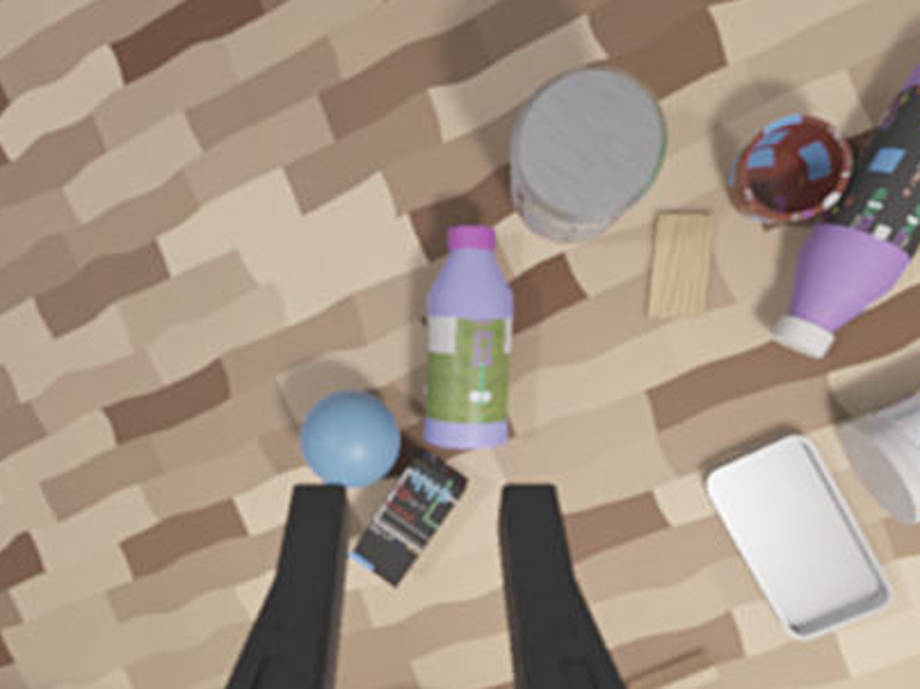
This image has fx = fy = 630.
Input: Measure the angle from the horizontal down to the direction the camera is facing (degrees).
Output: 84 deg.
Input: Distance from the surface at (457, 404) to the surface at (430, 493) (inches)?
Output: 2.8 in.
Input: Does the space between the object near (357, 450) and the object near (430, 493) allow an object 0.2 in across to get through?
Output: Yes.
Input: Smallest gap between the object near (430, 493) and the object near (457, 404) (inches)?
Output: 0.5 in.
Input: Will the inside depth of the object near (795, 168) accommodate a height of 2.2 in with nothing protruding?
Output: No.
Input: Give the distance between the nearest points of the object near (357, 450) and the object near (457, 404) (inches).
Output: 0.7 in.
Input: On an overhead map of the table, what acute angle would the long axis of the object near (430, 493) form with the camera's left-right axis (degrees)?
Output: 56 deg.
